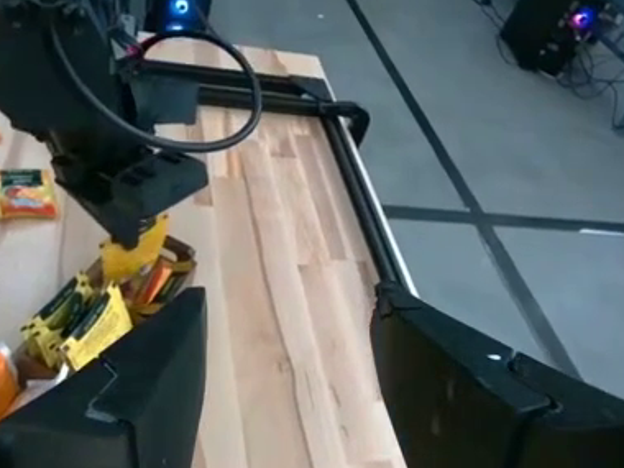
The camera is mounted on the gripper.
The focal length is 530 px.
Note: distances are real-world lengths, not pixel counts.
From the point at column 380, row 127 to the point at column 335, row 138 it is 183 centimetres.
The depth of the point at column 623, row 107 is 347 centimetres.
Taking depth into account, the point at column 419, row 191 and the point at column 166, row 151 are 205 centimetres apart.
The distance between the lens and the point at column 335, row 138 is 79 centimetres.
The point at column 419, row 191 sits 231 centimetres from the camera.
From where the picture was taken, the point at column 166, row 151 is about 34 centimetres away.
